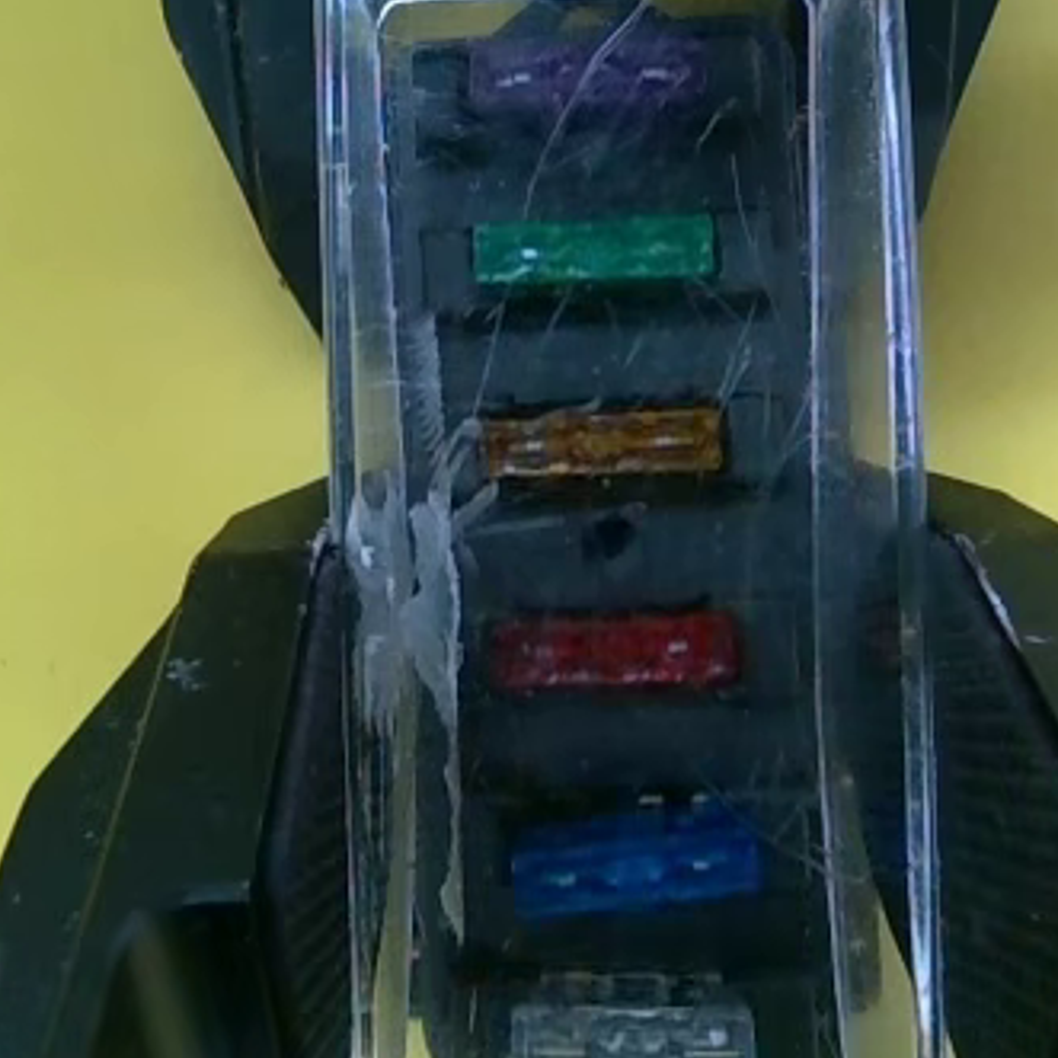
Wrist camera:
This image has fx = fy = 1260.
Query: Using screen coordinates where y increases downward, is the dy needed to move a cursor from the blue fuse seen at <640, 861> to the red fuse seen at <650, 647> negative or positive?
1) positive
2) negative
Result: 2
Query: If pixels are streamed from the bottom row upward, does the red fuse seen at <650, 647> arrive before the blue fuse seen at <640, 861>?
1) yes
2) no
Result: 2
